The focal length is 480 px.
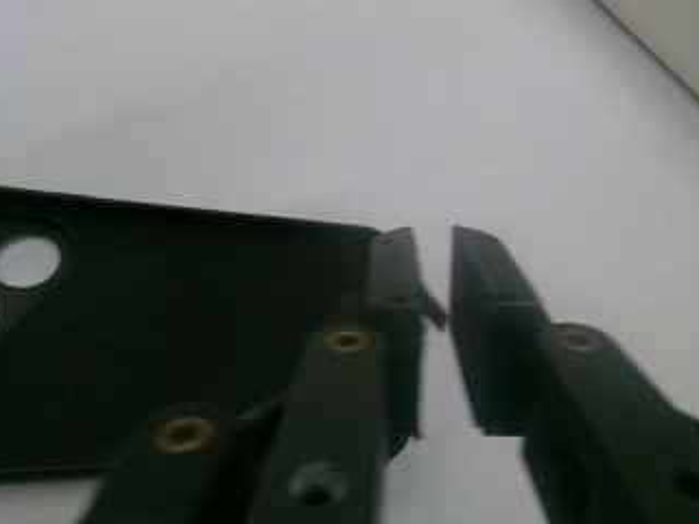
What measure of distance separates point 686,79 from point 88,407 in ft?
1.10

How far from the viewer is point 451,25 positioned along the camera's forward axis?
0.803 feet

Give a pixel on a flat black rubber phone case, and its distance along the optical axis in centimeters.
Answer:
(140, 328), 14.7 centimeters

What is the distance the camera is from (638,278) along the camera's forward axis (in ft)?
0.67

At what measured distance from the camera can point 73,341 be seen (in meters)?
0.14

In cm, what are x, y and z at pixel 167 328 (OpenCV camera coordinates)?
(-5.5, 2.0, 14.9)

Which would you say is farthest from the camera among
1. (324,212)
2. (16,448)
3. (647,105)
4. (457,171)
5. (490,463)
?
(647,105)

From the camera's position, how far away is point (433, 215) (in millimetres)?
192

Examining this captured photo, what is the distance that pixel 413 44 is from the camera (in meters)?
0.23

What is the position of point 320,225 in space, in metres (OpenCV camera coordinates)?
(-0.010, -0.013, 0.174)

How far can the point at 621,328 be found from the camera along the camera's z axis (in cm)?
18.9

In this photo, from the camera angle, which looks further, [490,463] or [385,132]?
[385,132]

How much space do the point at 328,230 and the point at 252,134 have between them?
51 millimetres

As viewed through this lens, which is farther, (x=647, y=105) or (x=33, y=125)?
(x=647, y=105)

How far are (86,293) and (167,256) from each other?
0.082ft

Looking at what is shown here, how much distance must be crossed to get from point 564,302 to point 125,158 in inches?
6.93

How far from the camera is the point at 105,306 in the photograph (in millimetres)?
147

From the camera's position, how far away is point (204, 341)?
149mm
